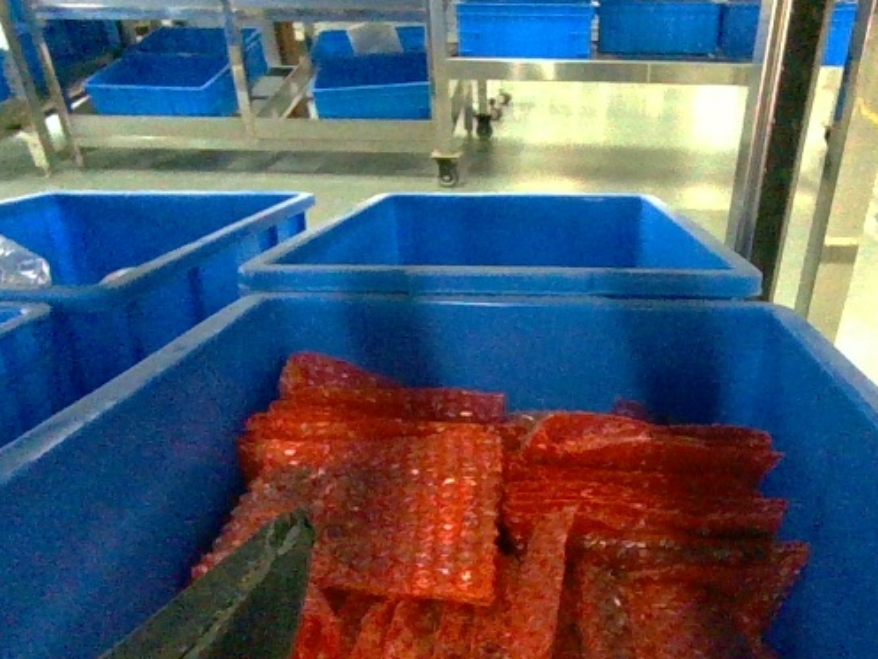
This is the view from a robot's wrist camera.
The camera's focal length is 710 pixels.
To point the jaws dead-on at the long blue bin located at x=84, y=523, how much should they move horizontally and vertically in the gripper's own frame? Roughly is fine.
The sideways and vertical offset from the gripper's axis to the long blue bin located at x=84, y=523 is 19 cm left and 12 cm down.
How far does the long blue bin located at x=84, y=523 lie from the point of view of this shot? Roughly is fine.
The distance between the lens and the long blue bin located at x=84, y=523 is 28 cm.
